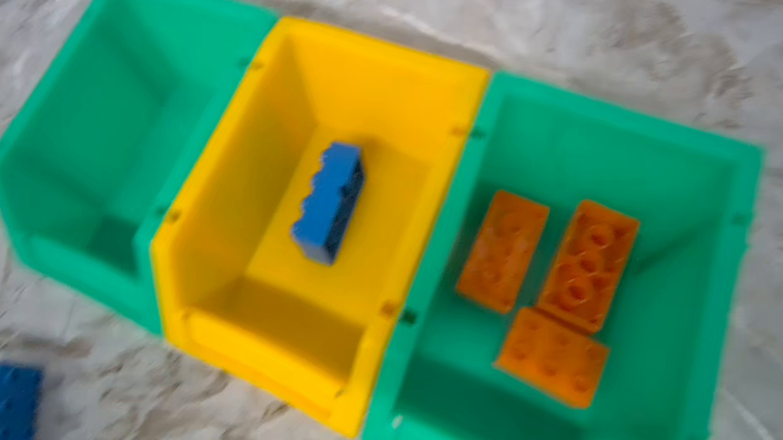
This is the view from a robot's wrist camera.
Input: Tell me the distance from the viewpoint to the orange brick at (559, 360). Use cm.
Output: 21.8 cm.
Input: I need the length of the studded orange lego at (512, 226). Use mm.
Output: 66 mm.
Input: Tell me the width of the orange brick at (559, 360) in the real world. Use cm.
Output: 3.3 cm.
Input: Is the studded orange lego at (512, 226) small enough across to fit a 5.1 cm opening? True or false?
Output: True.
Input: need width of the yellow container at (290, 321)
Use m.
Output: 0.123 m.
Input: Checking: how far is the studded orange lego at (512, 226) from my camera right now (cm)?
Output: 24.8 cm.
